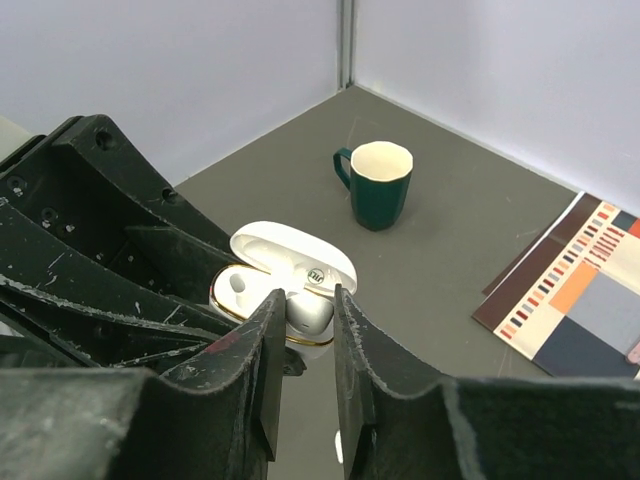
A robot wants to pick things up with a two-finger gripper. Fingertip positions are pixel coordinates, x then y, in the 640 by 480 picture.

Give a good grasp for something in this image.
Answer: [[347, 177], [411, 182]]

